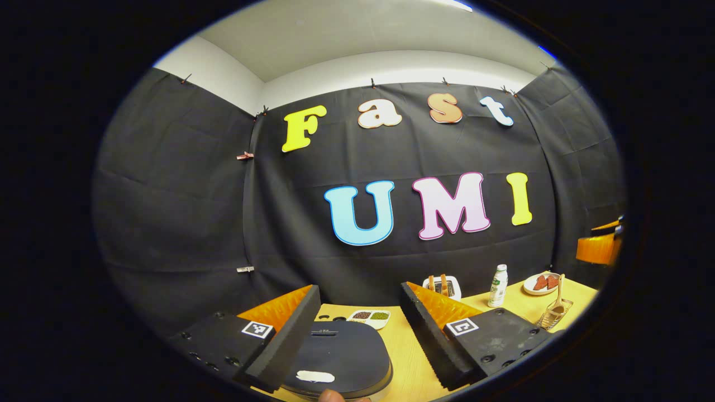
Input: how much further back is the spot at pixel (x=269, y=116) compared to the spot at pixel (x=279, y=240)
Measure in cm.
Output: 15.8 centimetres.
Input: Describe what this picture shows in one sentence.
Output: A fisheye view shows a two-jawed gripper over a wooden table with a dark rounded object, a bottle and some dishes, in front of a black curtain with colourful letters spelling "Fast UMI".
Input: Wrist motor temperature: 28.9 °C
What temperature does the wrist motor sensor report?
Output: 28.9 °C
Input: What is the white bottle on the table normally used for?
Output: It is normally used to hold and pour a liquid.
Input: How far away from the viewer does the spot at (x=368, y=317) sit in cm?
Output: 60.1 centimetres.
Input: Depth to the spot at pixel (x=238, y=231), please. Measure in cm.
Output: 81.3 centimetres.
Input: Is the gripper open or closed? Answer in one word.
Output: Open
